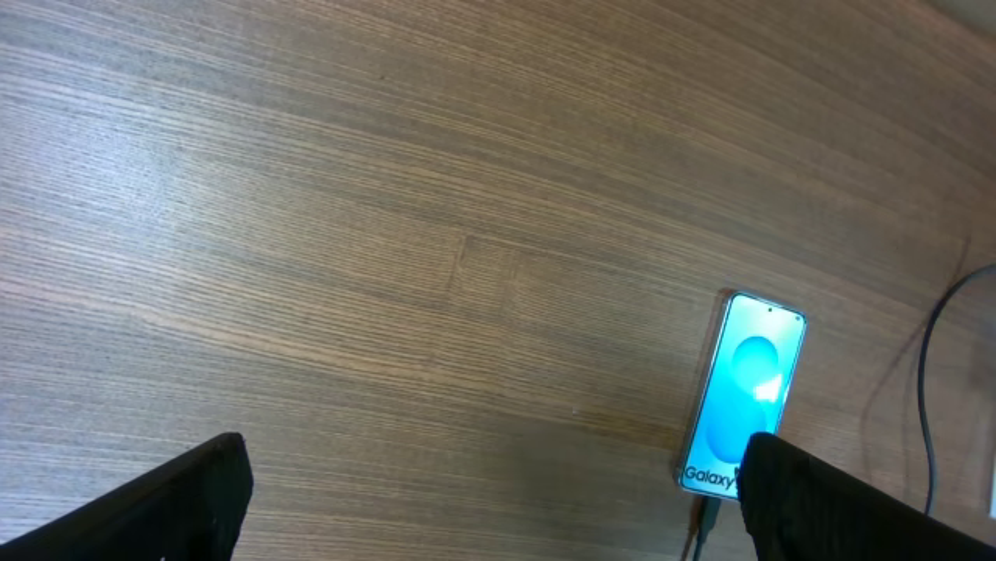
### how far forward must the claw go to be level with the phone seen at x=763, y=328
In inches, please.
Estimated 9.6 inches.

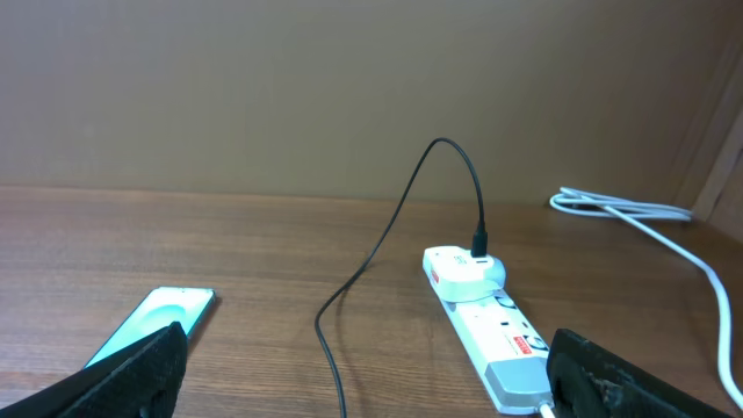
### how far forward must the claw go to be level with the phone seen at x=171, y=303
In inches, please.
Estimated 8.9 inches.

